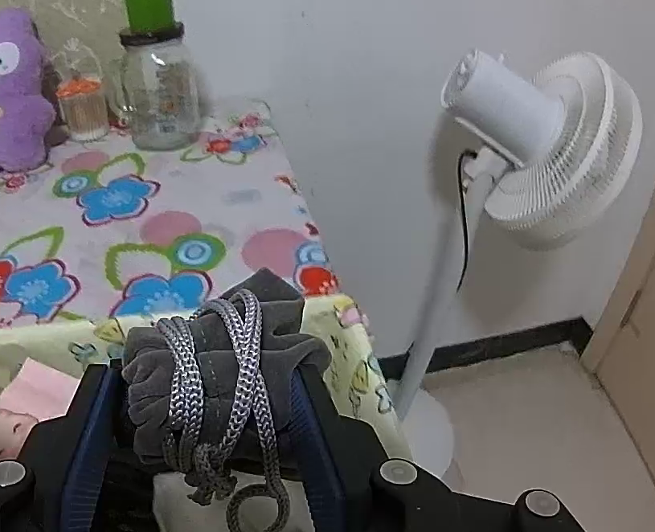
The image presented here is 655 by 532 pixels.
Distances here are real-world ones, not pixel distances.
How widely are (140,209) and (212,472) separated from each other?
37.7cm

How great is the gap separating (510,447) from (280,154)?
3.018 feet

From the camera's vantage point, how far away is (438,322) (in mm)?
868

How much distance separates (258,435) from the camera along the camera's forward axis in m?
0.11

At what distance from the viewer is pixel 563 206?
0.55 metres

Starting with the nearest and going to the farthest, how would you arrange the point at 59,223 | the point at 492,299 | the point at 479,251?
the point at 59,223 < the point at 479,251 < the point at 492,299

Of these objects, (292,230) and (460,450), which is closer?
(292,230)

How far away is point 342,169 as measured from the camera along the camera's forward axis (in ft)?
2.54

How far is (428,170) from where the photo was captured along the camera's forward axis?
0.82 metres

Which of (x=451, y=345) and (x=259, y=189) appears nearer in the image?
(x=259, y=189)

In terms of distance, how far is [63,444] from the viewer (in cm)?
7.7

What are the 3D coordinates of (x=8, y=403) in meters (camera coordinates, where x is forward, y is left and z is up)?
(0.138, 0.106, -0.049)

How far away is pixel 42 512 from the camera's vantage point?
0.06 meters

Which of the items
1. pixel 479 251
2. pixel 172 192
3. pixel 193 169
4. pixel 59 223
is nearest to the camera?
pixel 59 223

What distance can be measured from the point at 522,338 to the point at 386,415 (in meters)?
1.20

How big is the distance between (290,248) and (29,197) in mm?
291

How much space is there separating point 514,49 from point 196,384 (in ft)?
2.59

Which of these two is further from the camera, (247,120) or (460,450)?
(460,450)

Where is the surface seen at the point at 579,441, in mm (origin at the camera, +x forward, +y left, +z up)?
(1083, -660, -428)

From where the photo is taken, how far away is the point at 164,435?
0.10 metres

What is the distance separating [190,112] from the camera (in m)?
0.52

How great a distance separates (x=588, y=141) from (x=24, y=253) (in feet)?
2.02

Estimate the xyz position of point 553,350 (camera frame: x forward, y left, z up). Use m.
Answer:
(1.305, -0.660, -0.236)
